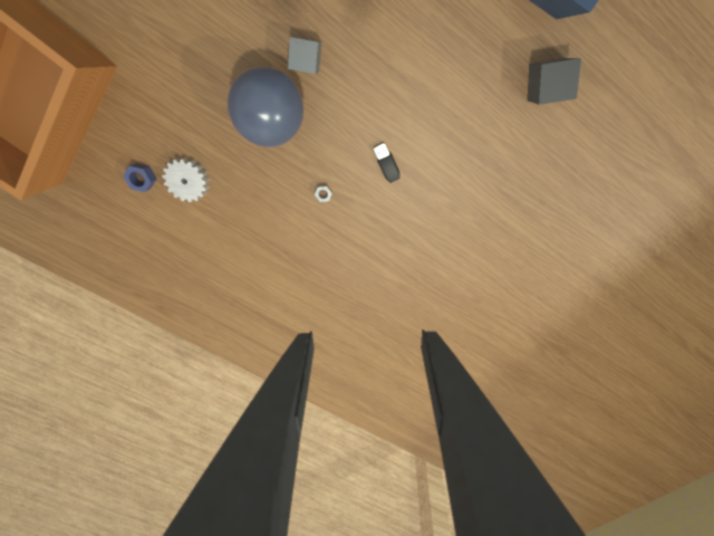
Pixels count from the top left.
Prompt: Which direction, up or down in its own view, must the hand go to point right at the block at (553, 80)?
Response: up

Prompt: Say how the jaws should travel, in their own frame, to arrive at the block at (305, 55). Report lengths in inches. No need to be exact.
Response: 2 to the left, 3 up, 11 forward

Prompt: Work out how far left or right the gear at (186, 179) is from the claw. Report lengths in inches. No need to be exact.
Response: 7 to the left

Prompt: Check whether the end effector's approach axis comes within 0.81 in of the plug at (387, 163). Yes or no?
Response: no

Prompt: quick check: the ball at (264, 106) left or right of the tool tip
Response: left

Prompt: Is my hand nearer to the nut at (324, 188) or to the nut at (135, 181)?
Response: nut at (324, 188)

Prompt: How much higher or lower than the tool line is point (492, 93), as seen by the wrist camera, in inches? No need to be exact.
Response: 2 up

